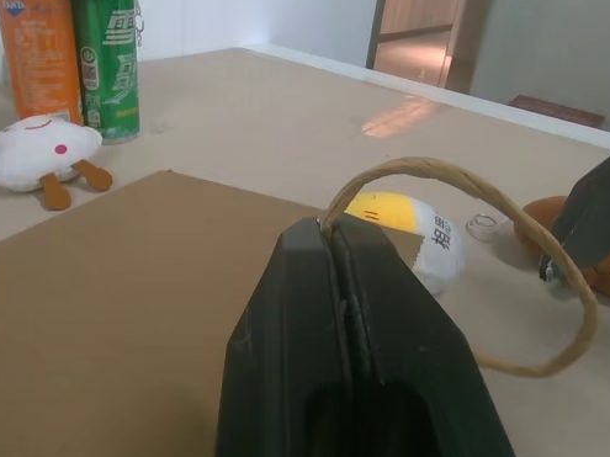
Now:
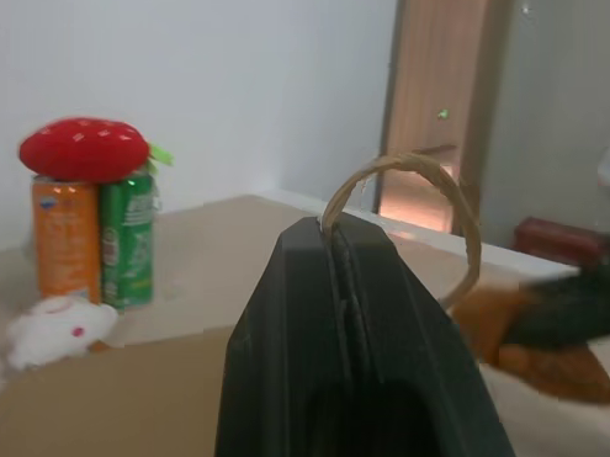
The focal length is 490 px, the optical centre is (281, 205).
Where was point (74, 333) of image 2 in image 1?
[57, 150]
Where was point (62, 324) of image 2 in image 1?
[43, 139]
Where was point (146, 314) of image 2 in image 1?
[133, 144]
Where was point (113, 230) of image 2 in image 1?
[92, 50]
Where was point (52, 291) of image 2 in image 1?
[30, 112]
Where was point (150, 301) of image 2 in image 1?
[137, 132]
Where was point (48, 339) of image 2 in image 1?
[29, 153]
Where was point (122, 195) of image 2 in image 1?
[100, 8]
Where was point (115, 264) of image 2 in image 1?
[96, 88]
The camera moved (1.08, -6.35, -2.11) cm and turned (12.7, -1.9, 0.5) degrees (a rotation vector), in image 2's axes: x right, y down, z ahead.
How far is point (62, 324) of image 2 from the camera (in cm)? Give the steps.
Match in image 1: (43, 139)
Lens distortion: small
Without the rotation = (43, 139) rotated by (-12.7, 1.9, -0.5) degrees = (64, 250)
Shift in y = 250 - 324 = -74 px
Pixels from centre = 250 - 205 = 45 px
Depth = (focal length * move down - pixels from centre * move ahead) / shift = (490 * (-6.35) - 45 * (-2.11)) / (-74) = (-3111.5 - (-94.95)) / (-74) = -3016.55 / (-74) = 40.8 cm
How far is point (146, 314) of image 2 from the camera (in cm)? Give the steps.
Match in image 1: (133, 144)
Lens distortion: small
Without the rotation = (133, 144) rotated by (-12.7, 1.9, -0.5) degrees = (151, 254)
Shift in y = 254 - 314 = -60 px
Pixels from centre = 254 - 205 = 49 px
Depth = (focal length * move down - pixels from centre * move ahead) / shift = (490 * (-6.35) - 49 * (-2.11)) / (-60) = (-3111.5 - (-103.39)) / (-60) = -3008.11 / (-60) = 50.1 cm
